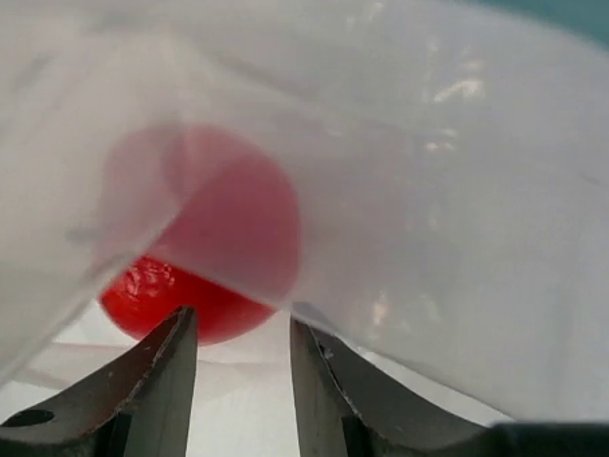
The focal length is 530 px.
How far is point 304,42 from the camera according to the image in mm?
234

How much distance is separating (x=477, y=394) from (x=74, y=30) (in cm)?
24.9

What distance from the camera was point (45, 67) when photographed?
25.6 cm

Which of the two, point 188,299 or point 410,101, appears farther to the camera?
point 410,101

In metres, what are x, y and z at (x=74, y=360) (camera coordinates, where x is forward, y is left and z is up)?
(0.245, 0.112, -0.065)

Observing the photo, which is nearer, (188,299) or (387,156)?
(188,299)

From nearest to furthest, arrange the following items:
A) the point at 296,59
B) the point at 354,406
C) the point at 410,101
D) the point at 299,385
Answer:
the point at 354,406 < the point at 299,385 < the point at 410,101 < the point at 296,59

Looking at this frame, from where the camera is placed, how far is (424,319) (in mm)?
204

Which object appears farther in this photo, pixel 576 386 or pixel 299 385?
pixel 576 386

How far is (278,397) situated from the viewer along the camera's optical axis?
0.753ft

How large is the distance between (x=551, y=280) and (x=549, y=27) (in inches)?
3.45

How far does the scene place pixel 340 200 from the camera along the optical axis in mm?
221

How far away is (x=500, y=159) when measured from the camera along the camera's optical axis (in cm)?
19.6

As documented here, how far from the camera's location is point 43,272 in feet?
0.793

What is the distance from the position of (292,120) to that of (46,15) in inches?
5.64

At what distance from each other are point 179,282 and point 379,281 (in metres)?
0.084

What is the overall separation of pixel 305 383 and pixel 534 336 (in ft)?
0.352

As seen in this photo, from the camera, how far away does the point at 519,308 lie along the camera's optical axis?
0.190m

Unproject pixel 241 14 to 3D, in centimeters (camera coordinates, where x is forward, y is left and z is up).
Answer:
(24.9, 3.0, 10.1)

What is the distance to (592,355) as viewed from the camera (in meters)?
0.179

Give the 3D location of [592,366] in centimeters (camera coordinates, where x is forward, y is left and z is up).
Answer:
(17.9, -9.4, -4.5)

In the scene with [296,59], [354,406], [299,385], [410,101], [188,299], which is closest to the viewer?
[354,406]
